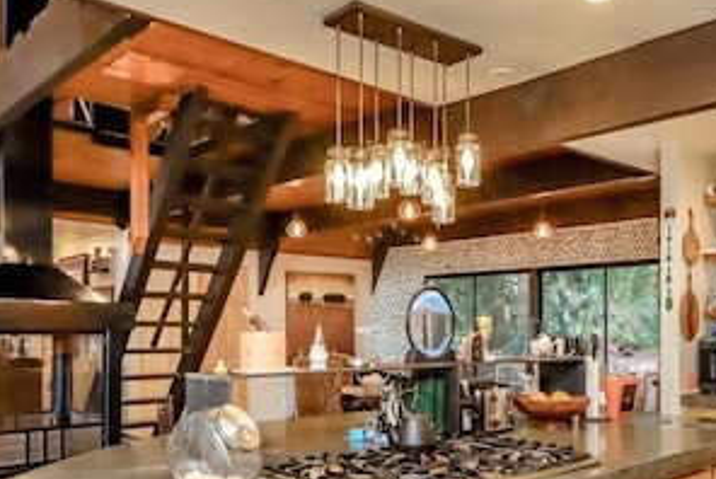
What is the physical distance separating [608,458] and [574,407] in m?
0.74

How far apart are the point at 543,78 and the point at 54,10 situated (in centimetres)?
205

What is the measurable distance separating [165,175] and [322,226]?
2854 mm

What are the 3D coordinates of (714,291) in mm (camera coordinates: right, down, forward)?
(2256, 340, 4636)

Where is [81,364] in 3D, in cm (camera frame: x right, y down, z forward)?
(-168, 77, 453)

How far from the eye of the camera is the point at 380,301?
9.16m

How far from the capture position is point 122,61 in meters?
3.88

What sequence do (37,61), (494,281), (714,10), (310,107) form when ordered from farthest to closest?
1. (494,281)
2. (310,107)
3. (37,61)
4. (714,10)

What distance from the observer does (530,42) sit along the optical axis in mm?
2984

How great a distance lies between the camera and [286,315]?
8.49m

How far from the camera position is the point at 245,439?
5.94 ft

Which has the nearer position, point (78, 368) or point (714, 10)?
point (714, 10)

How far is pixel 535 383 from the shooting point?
10.3ft

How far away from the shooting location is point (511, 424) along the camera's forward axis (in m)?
2.88

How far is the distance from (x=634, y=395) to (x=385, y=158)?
160 cm

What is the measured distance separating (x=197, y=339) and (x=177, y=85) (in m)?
2.03

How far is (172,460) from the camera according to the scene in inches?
73.2

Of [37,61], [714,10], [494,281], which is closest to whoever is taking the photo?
[714,10]

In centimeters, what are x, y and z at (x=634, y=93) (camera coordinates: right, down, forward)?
(109, -56, 300)

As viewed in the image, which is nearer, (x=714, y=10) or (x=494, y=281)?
(x=714, y=10)

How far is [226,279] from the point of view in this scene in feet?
17.4

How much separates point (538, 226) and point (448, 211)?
4329mm
